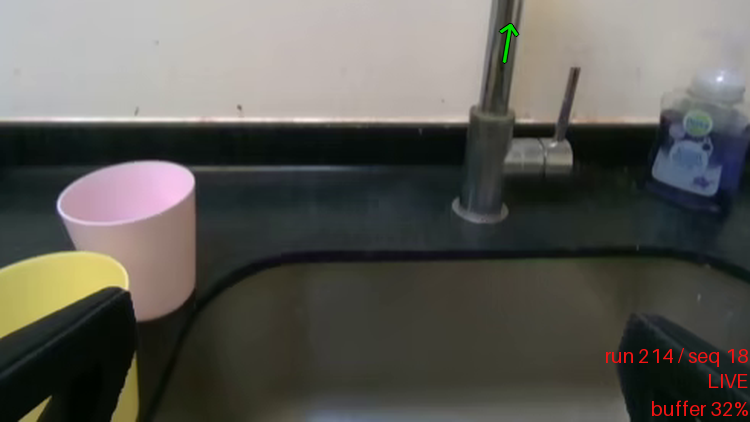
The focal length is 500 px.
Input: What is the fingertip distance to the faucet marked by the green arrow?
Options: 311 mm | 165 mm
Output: 311 mm
